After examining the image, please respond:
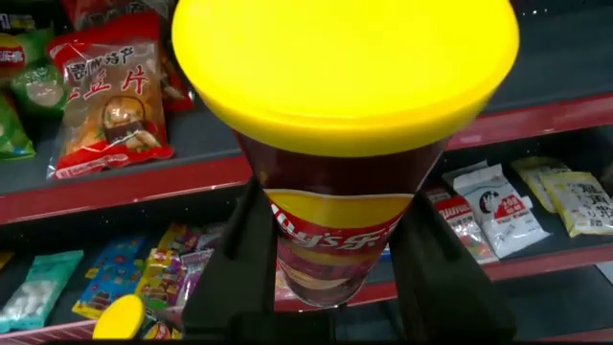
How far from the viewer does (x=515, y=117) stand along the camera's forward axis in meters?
0.40

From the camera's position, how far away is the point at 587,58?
0.47 metres

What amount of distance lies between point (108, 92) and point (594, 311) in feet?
4.59

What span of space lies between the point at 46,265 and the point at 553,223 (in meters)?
1.30

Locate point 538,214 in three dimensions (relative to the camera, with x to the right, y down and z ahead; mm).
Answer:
(573, 89, 763)

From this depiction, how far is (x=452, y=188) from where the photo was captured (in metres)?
0.81

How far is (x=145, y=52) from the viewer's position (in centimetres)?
48.7

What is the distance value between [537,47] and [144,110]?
639mm

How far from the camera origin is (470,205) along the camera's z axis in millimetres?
764

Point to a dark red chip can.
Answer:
[330, 249]

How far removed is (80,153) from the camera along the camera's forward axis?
43.4 centimetres

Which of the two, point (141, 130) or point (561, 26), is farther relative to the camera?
point (561, 26)

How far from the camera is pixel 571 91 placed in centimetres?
40.1

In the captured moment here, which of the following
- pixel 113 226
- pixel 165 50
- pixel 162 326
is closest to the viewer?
pixel 162 326

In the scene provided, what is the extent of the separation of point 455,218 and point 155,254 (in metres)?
0.75

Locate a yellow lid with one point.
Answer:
[345,67]

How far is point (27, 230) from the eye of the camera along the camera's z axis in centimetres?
88.7

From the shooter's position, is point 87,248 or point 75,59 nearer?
point 75,59

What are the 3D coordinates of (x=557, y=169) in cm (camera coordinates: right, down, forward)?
(68.8, -2.5, 84.6)
